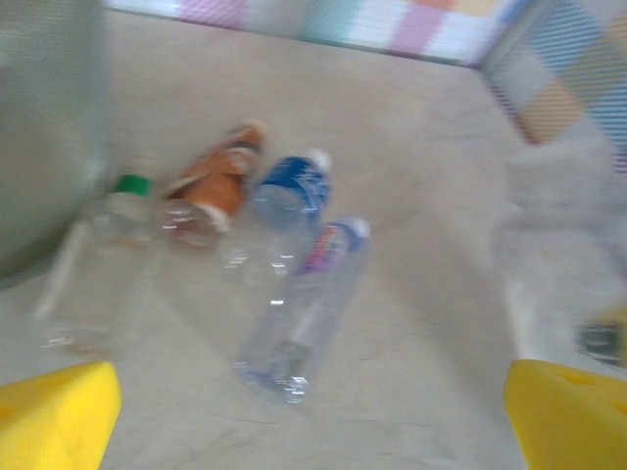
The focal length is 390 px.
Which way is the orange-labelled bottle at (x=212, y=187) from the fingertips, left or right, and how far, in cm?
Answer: Looks like 7.7 cm to the left.
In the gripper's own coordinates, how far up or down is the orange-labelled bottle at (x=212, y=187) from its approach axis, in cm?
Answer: It's 2.7 cm down.
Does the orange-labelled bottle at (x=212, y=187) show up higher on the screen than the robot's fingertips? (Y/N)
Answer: Y.
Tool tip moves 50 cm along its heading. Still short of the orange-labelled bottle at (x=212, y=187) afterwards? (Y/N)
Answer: N.
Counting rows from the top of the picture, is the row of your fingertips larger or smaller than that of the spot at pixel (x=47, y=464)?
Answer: The row number is smaller for the fingertips.
